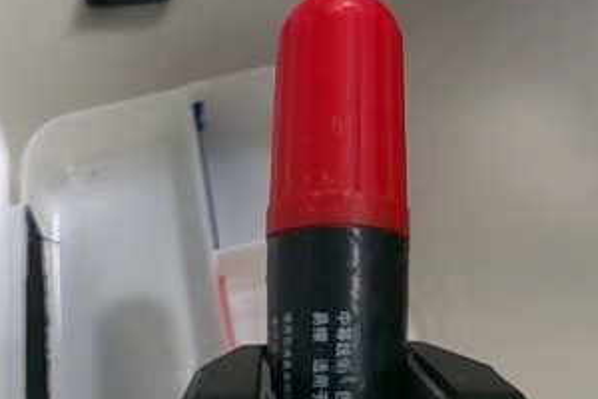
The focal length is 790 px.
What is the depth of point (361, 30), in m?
0.100
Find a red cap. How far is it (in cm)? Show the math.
Location: (337, 108)
Endpoints: (274, 109), (406, 113)
Span in pixels = √((406 - 274)² + (113 - 109)²) = 132 px
Real span ≈ 1.7 cm
Distance from the camera = focal length × real span / span in pixels = 790 × 1.7 / 132 = 10.2 cm
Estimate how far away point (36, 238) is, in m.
0.213
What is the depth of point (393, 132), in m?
0.099
